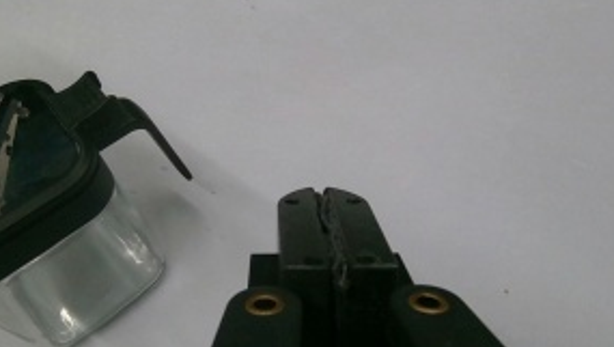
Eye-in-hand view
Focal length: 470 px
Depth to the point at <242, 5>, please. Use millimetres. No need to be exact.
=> 362
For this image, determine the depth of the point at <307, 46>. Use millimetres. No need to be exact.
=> 327
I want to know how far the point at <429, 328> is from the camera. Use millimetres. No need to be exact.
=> 65
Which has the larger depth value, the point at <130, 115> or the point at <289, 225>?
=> point at <130, 115>
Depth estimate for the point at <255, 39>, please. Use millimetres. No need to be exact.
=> 335
